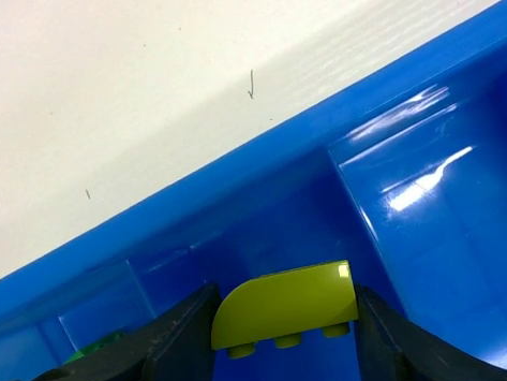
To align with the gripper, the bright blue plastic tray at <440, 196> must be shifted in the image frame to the left.
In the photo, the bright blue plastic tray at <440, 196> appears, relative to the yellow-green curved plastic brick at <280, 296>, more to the right.
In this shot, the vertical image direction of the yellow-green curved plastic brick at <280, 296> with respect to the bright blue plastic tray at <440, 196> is down.
